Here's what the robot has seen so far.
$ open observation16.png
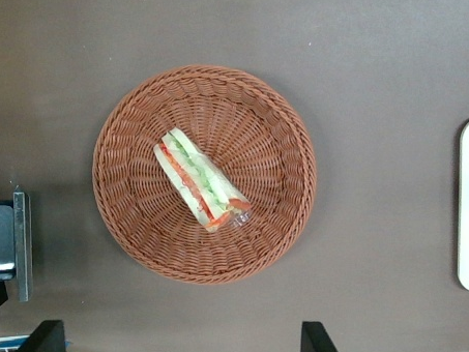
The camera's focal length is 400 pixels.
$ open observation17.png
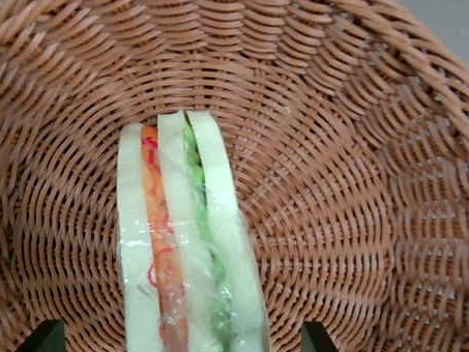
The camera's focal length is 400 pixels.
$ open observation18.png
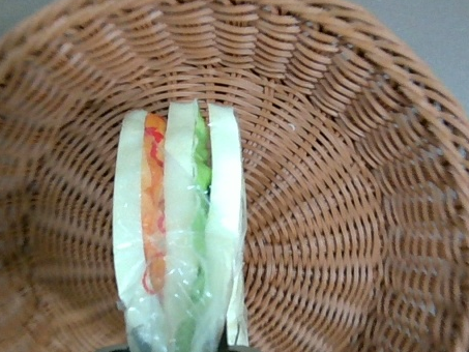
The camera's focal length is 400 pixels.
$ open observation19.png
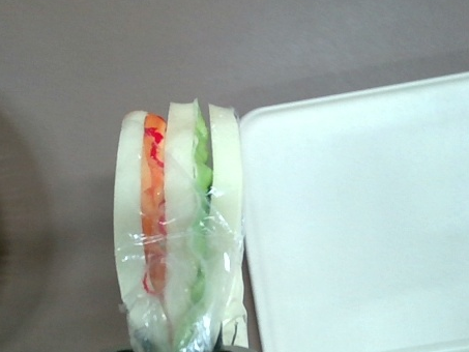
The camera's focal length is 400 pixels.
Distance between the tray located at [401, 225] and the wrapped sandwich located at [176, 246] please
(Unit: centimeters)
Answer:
29.3 centimetres
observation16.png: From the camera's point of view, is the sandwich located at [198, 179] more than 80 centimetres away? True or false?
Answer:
false
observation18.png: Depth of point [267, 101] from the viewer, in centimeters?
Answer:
22.6 centimetres
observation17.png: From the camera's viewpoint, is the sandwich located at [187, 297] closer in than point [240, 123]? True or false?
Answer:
true
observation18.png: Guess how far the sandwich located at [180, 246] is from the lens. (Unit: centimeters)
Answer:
13.3 centimetres
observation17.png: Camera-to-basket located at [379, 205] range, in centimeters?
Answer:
22.0 centimetres
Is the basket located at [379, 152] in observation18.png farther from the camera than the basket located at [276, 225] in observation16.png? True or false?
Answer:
false
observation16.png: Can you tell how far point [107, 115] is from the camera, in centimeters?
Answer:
56.1 centimetres
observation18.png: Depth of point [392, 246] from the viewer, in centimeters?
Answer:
23.5 centimetres
